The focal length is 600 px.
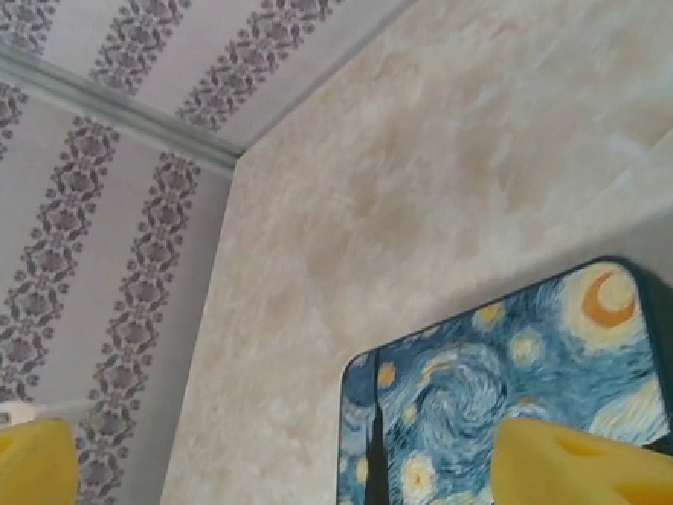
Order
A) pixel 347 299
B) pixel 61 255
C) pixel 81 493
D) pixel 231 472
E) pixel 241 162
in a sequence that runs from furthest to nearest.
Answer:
pixel 241 162
pixel 61 255
pixel 81 493
pixel 231 472
pixel 347 299

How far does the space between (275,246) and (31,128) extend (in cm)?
40.5

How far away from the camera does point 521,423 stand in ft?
0.29

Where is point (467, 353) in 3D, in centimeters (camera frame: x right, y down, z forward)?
(5.6, 4.3, 26.6)

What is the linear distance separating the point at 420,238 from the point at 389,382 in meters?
0.17

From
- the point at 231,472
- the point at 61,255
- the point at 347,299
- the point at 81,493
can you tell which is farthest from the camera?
the point at 61,255

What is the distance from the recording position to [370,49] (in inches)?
24.64

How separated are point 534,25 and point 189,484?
55.4 cm

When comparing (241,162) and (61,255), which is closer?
(61,255)

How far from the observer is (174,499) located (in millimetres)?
671

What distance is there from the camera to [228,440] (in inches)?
23.96

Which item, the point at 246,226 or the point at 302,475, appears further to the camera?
the point at 246,226

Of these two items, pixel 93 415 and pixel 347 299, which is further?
pixel 93 415

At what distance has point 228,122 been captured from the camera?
87.3cm

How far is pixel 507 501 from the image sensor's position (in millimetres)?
92

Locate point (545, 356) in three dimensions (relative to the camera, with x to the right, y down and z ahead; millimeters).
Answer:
(77, 38, 233)

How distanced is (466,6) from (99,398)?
62.2cm

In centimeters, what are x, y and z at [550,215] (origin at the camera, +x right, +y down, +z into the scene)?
(12.1, -2.1, 35.4)

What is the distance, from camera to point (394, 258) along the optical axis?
0.47 m

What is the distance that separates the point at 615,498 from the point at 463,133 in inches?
15.69

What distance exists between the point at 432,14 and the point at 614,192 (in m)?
0.29

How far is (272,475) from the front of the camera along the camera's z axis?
0.51 metres

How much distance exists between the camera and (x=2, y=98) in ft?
2.53
